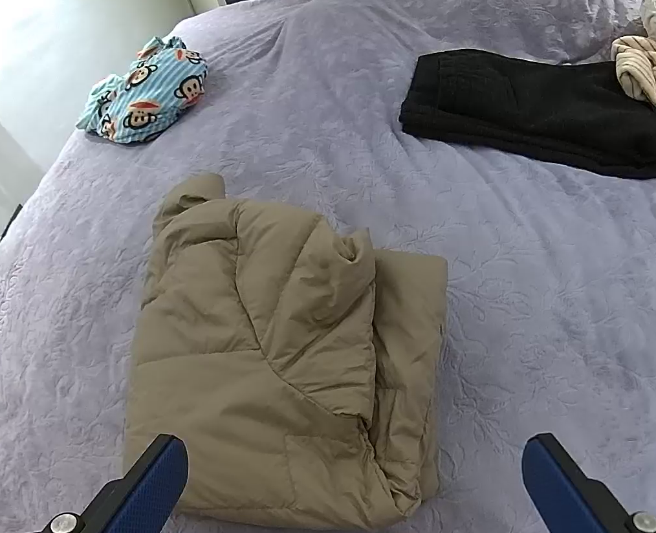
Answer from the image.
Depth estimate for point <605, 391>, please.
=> Roughly 32.3 cm.
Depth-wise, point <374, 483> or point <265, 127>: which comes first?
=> That's point <374, 483>.
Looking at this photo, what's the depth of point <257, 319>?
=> I'd estimate 32.2 cm.
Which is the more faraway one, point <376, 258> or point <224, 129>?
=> Probably point <224, 129>.
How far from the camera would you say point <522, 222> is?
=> Somewhere near 47.8 cm.
